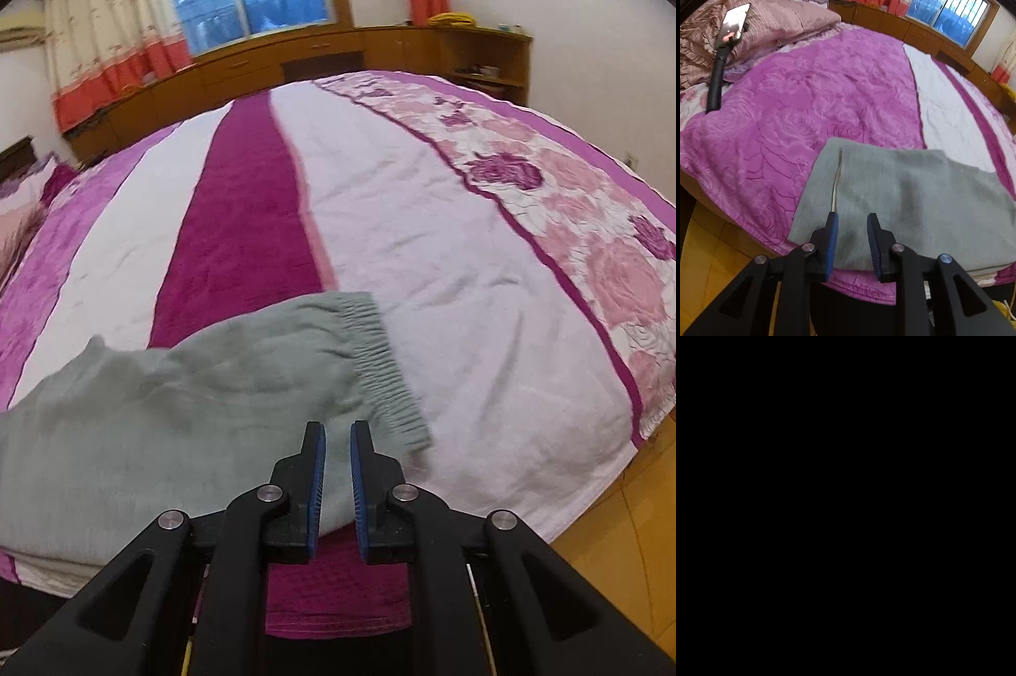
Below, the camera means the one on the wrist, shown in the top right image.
camera range to the purple plush blanket near x=795, y=109: 21.3 cm
depth separation the surface at x=763, y=141 to the surface at x=739, y=70: 7.4 cm
distant one of the surface at x=817, y=108, the surface at x=774, y=251: The surface at x=817, y=108
deeper of the surface at x=903, y=240 and the surface at x=833, y=248: The surface at x=903, y=240
depth at the surface at x=896, y=96: 33.4 cm
estimated 3D distance, the surface at x=833, y=248 to the purple plush blanket near x=795, y=109: 19.9 cm
